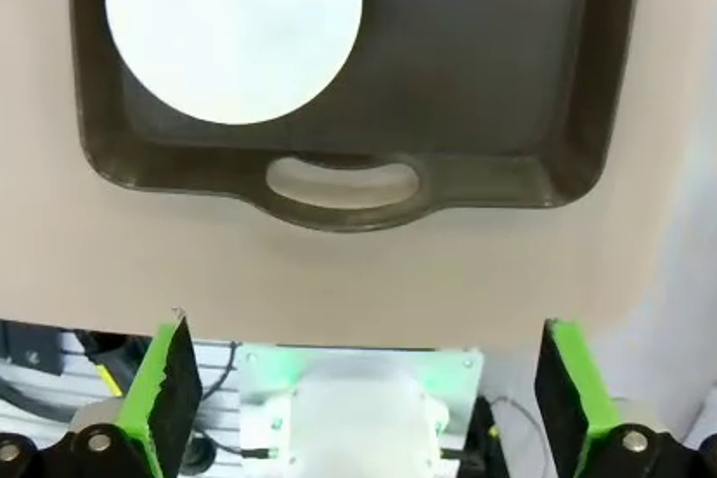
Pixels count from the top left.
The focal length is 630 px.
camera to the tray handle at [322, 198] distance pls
35.0 centimeters.
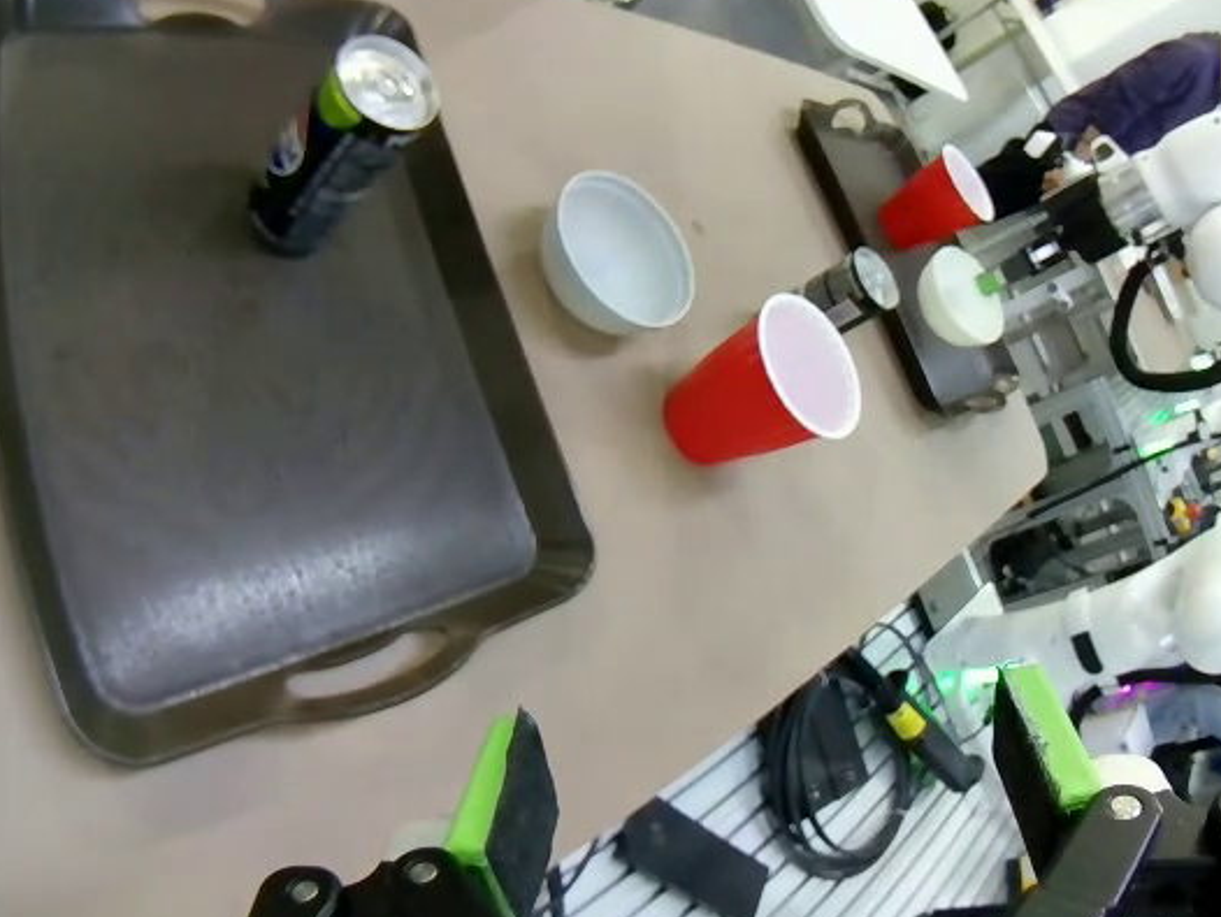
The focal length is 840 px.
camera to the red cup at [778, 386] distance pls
51.8 centimeters.
